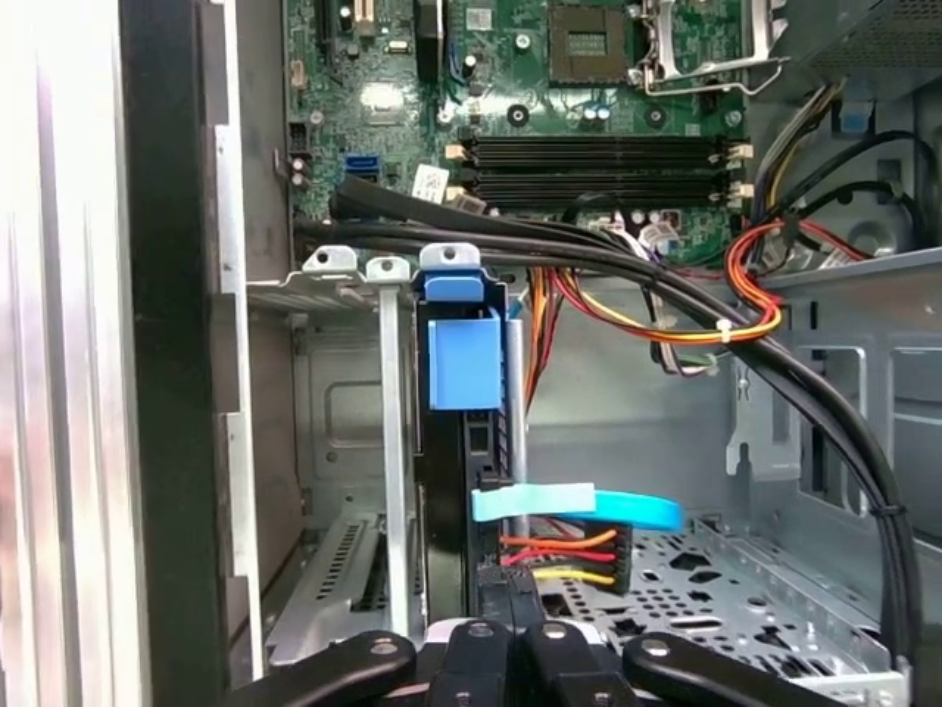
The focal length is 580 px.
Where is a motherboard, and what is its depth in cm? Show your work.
Pixel: (508, 103)
Edges: (287, 87), (734, 141)
Span in pixels = sqrt((734 - 287)^2 + (141 - 87)^2) = 450 px
True span ≈ 23.6 cm
Depth = focal length * true span / span in pixels = 580 * 23.6 / 450 = 30.4 cm
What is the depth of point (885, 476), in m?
0.204
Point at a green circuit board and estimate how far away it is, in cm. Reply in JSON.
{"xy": [358, 99], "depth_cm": 30.1}
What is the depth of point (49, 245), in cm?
31.0
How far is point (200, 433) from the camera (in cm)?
14.8
